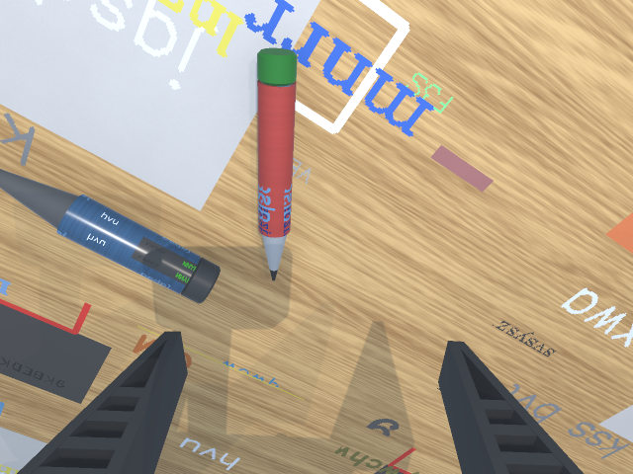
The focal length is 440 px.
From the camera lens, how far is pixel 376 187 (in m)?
0.172

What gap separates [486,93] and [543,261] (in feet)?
0.261

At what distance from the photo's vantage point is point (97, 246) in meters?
0.172

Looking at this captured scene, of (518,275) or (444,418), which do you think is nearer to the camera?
(518,275)

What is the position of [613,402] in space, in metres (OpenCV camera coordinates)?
(0.158, 0.088, 0.234)

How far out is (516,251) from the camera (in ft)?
0.606

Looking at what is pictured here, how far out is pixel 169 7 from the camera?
14.1 centimetres

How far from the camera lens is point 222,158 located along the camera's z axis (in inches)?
6.64

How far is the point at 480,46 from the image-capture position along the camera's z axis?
14.2cm

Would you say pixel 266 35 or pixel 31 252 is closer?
pixel 266 35

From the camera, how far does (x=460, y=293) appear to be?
0.199m

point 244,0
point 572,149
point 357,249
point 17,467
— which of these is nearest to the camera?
point 244,0

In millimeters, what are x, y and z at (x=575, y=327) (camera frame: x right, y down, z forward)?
(121, 42, 206)

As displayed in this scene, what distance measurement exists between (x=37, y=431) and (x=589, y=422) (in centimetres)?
33.0

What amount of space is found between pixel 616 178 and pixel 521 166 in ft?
0.118

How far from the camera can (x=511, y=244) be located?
18.3 centimetres

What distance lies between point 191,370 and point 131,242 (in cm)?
9.6
